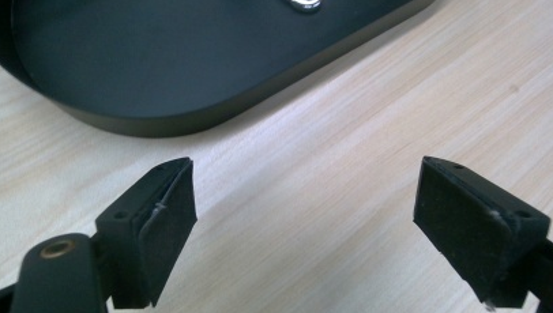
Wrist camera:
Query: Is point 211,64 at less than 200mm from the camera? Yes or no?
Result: yes
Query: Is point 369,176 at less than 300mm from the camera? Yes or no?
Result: yes
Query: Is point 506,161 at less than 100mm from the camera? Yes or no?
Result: no
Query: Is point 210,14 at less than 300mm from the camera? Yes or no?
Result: yes
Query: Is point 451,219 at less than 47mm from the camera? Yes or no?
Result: no
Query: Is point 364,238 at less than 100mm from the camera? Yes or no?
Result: no
